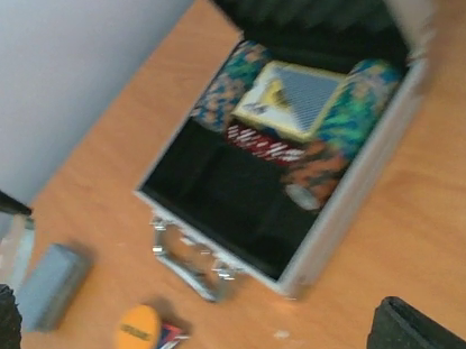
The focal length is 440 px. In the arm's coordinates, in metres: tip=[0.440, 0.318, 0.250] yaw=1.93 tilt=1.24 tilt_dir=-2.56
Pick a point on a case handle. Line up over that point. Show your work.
Case handle: at (186, 273)
Spot straight below the gripper: below the picture
Gap right in the picture: about -0.157 m
Gap up in the picture: about 0.136 m
Picture right, in the arm's axes = (cos(yaw), sin(yaw)) = (cos(1.93), sin(1.93)) = (-0.352, 0.936)
Picture up, in the arm's axes = (-sin(yaw), cos(yaw)) = (-0.936, -0.352)
Move = gap right * picture right + gap up * picture up = -0.157 * (-0.352, 0.936) + 0.136 * (-0.936, -0.352) = (-0.072, -0.195) m
Goal = tip + move = (0.440, 0.318) + (-0.072, -0.195) = (0.368, 0.123) m
Distance to move = sqrt((-0.072)^2 + (-0.195)^2) = 0.208 m
Already lined up (within 0.02 m)? 0.208 >= 0.02, so no
